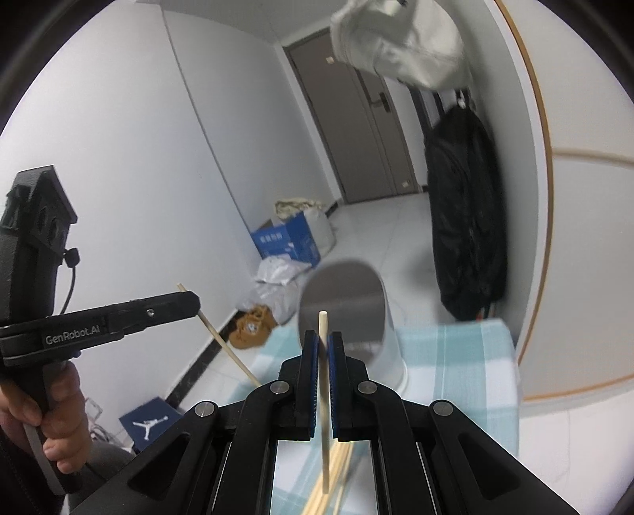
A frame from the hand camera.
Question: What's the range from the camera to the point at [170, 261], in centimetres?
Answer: Around 102.1cm.

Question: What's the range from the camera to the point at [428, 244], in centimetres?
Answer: Around 141.3cm.

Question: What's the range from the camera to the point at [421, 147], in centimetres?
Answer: Around 202.0cm.

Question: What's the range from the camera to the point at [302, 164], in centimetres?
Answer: Around 213.2cm.

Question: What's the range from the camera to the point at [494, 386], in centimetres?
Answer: Around 23.6cm.

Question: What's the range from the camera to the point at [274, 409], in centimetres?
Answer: Around 6.9cm.

